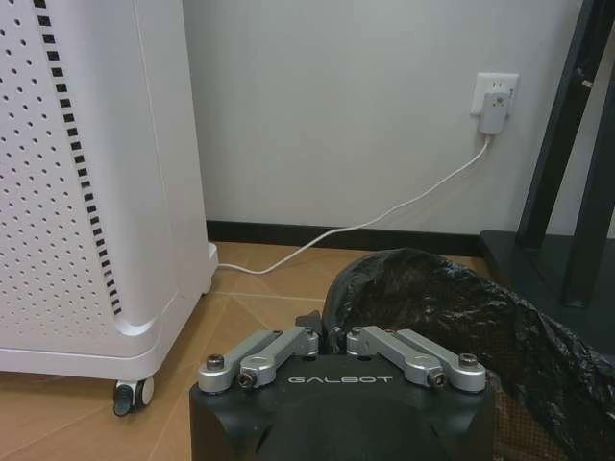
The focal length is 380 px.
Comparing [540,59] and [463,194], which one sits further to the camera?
[463,194]

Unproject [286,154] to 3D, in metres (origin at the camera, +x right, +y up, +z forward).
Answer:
(-0.055, 0.197, 0.903)

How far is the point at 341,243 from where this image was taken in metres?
0.981

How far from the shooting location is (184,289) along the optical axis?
0.615 meters

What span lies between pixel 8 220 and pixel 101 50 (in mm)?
216

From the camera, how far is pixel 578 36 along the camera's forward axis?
637mm

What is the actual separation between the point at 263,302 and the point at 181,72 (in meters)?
0.451

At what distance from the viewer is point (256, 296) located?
799mm

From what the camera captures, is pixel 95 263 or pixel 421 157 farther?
pixel 421 157

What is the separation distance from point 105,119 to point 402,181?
67.2 cm

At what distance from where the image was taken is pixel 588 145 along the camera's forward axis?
81.6 centimetres

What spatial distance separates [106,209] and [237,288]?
436 mm

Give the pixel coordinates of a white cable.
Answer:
(384, 211)

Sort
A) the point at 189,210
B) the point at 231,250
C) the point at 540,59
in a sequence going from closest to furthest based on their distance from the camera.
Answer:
the point at 189,210 → the point at 540,59 → the point at 231,250

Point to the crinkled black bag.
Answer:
(453, 306)

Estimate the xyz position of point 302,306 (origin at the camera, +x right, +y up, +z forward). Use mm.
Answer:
(-16, -142, 766)

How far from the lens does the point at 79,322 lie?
1.550ft

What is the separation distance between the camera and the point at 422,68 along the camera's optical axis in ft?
2.592

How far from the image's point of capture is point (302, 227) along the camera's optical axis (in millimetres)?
978
